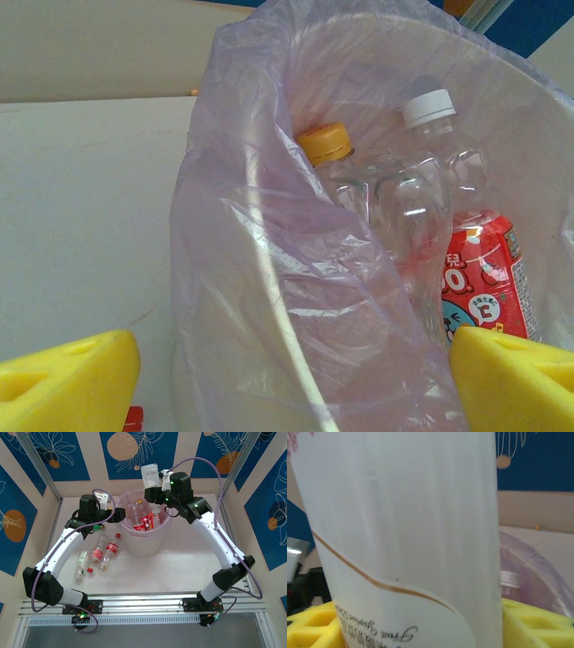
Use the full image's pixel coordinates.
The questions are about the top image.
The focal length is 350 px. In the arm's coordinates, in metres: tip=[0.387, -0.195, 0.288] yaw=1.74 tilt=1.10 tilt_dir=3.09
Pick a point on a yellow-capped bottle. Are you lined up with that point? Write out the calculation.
Yellow-capped bottle: at (325, 143)
Spot straight below the gripper: (168, 425)
Offset right in the picture ≈ 0.037 m
Offset up in the picture ≈ 0.126 m
Picture right, in the arm's axes = (cos(yaw), sin(yaw)) = (cos(1.74), sin(1.74)) = (-0.168, 0.986)
Picture up, in the arm's axes = (-sin(yaw), cos(yaw)) = (-0.986, -0.168)
Move = offset right * picture right + offset up * picture up = 0.037 * (-0.168, 0.986) + 0.126 * (-0.986, -0.168) = (-0.130, 0.015) m
New position = tip + move = (0.387, -0.195) + (-0.130, 0.015) = (0.257, -0.180) m
Length of the move = sqrt((-0.130)^2 + 0.015^2) = 0.131 m
Lined up (within 0.02 m)? 0.131 >= 0.02, so no
